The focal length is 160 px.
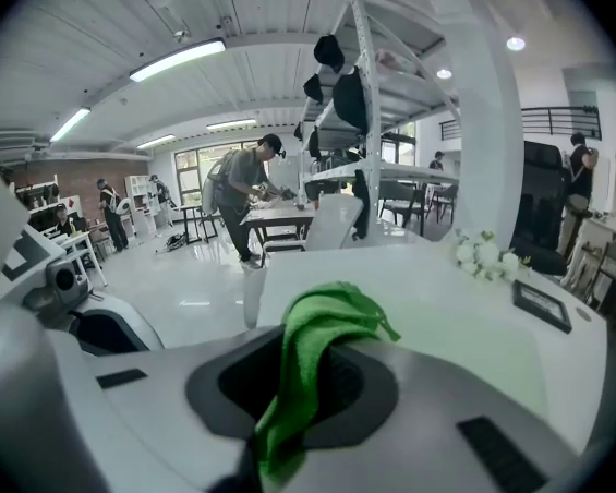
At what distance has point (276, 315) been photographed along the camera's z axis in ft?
0.787

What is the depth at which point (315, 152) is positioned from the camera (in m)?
1.163

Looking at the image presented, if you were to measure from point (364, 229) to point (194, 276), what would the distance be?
2.071 m

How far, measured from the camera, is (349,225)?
597 millimetres

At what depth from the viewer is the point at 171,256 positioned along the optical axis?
7.402 feet

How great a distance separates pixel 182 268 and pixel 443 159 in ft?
20.933

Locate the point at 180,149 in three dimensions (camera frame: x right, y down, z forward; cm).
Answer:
(-360.0, -275.1, 350.4)

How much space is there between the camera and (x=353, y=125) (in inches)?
20.32

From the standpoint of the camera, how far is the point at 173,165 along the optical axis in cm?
359.5

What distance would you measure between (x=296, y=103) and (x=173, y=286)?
13.143ft

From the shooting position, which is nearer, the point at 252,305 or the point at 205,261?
the point at 252,305

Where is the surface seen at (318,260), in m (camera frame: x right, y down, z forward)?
(0.027, 0.034, 0.409)

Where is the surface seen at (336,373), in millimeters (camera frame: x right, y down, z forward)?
(15, 66, 72)

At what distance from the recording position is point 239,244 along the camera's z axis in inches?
78.03

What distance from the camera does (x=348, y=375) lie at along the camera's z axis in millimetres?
65

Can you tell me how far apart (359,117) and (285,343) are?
2.199 feet

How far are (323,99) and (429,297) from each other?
135.9 centimetres

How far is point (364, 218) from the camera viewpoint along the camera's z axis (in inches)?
23.48

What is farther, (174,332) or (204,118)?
(204,118)

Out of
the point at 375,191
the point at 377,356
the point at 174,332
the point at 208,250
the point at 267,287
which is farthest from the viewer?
the point at 208,250

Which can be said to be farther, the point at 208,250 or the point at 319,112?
the point at 208,250

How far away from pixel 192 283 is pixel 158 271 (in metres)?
0.819

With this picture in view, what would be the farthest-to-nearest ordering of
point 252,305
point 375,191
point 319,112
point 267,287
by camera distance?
point 319,112 > point 252,305 > point 375,191 > point 267,287
